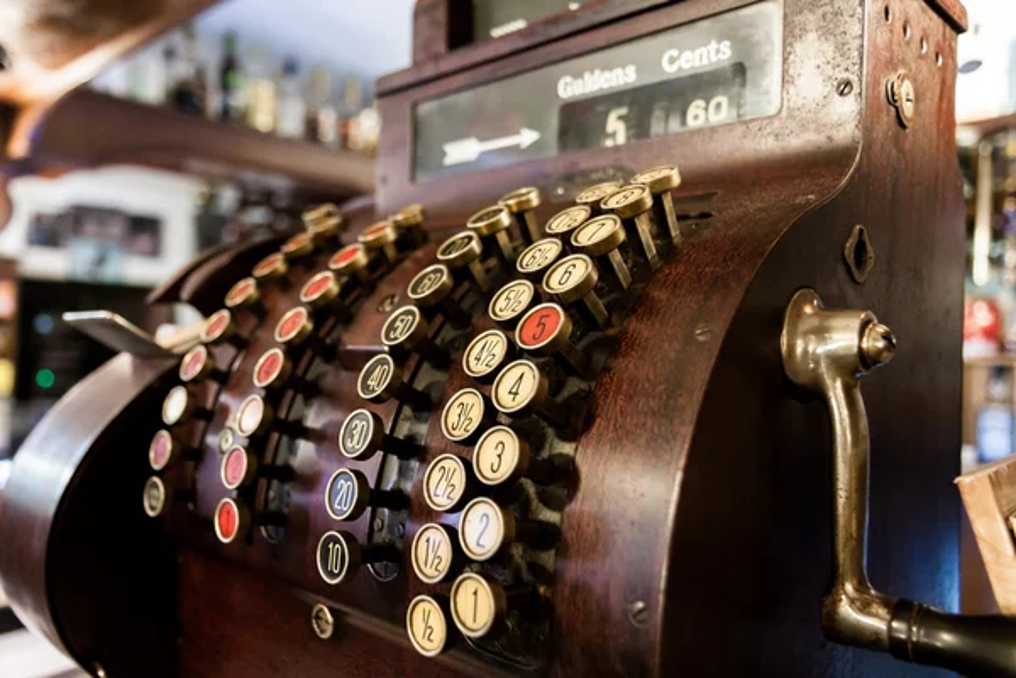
Distance of the round white key seen at (481,529) relative to the metal bracket seen at (835,382) in cm? A rough figure will do. -> 12
Estimate the camera's range to the metal bracket seen at (835,382). I need it in cm. A rough figure will do. -> 37
How far off is the white arrow pointer from whoever took this picture in cm? A rough figure will do. -> 56
